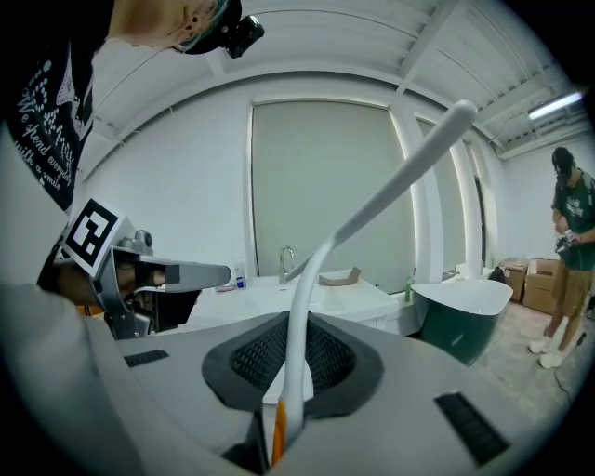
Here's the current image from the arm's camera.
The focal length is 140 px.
Prompt: distance from camera to the surface at column 421, row 195? Roughly is fine.
Response: 105 centimetres.

Prompt: distance from camera to the surface at column 248, row 115? Roughly is fine.
Response: 100 centimetres.

Prompt: distance from camera to the surface at column 367, row 195? Roughly is fine.
Response: 116 centimetres.

Prompt: distance from camera to the surface at column 225, row 229? Roughly is fine.
Response: 95 centimetres.

Prompt: distance from camera to the surface at column 284, row 203? Roughly is fine.
Response: 115 centimetres.

